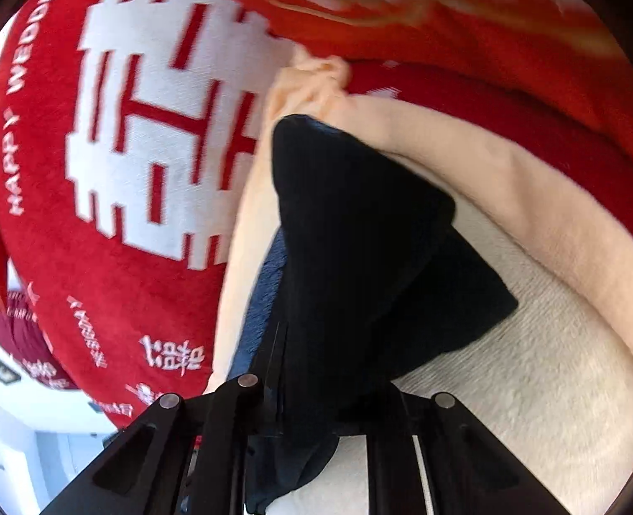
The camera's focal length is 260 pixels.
In terms of distance to the camera, which is greater: the surface at column 182, row 228 or the spot near column 352, row 240? Reply in plain English.
Between the surface at column 182, row 228 and the spot near column 352, row 240, the greater distance from the camera belongs to the surface at column 182, row 228.
Would the surface at column 522, row 199 be farther from the viewpoint than the surface at column 210, row 211? Return a boolean.
false
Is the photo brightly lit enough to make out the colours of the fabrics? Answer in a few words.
yes, colours are clear
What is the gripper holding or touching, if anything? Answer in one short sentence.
It is holding a piece of black fabric.
By how much does the camera's distance to the surface at column 271, row 57 exceed its distance to the surface at column 331, row 325? No need to be exact. Reply in plain English.
Relative to the camera, the surface at column 271, row 57 is deeper than the surface at column 331, row 325 by 9 cm.
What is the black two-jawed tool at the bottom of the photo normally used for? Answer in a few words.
gripping and picking things up
What is the depth value of the surface at column 153, row 369? No need to be exact. Reply in plain English.
From where the picture was taken, the surface at column 153, row 369 is about 48 cm away.
